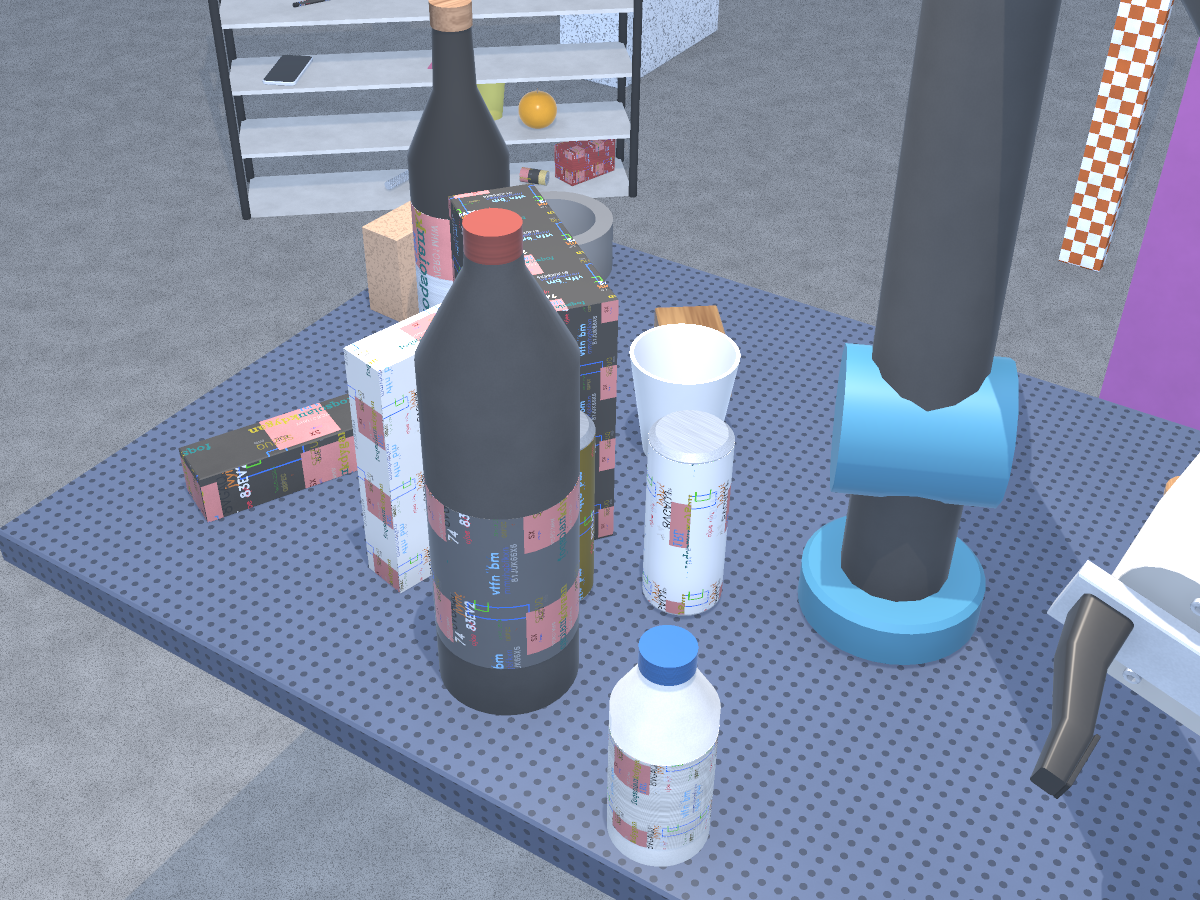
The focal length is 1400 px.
**what depth is the spot at pixel (450, 827) at
A: 34.0 in
B: 68.9 in
C: 140.0 in**
B

**Between the cup @ (682, 364) and the bottle @ (501, 477), which is at greater depth?
A: the cup
B: the bottle**
A

**Please determine how far apart the spot at pixel (563, 686) and the bottle @ (501, 477) are.
A: 1.9 in
B: 13.8 in
C: 7.1 in
D: 3.6 in**
C

**Guess how far the box @ (270, 458) is from the lens.
A: 82.7 in
B: 374.4 in
C: 175.9 in
D: 38.9 in**
D

**Is the spot at pixel (541, 889) more distant from the camera than 100 in?
A: Yes
B: No**
B

**Which is farther out, the spot at pixel (167, 899) or the can @ (687, 511)?
A: the can @ (687, 511)
B: the spot at pixel (167, 899)**
B

**Where along the depth axis is the spot at pixel (426, 145), counting from the camera?
A: 40.0 in
B: 23.2 in**
A

**What is the distance between the camera and the spot at pixel (563, 686)?
A: 33.8 in
B: 16.3 in
C: 7.9 in**
A

